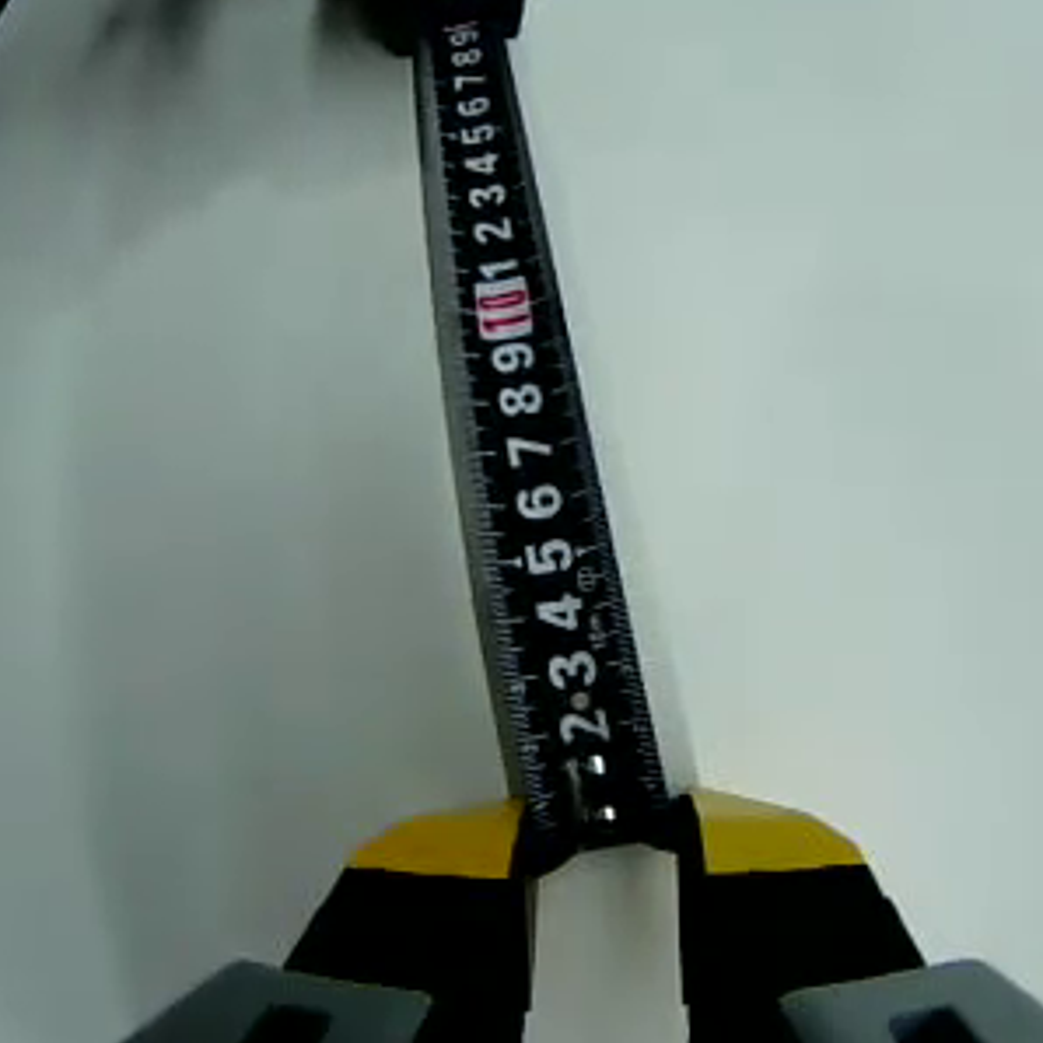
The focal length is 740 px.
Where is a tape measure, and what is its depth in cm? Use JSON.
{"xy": [533, 509], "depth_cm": 13.2}
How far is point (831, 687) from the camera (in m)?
0.134
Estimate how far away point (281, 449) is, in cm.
15.0
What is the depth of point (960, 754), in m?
0.128
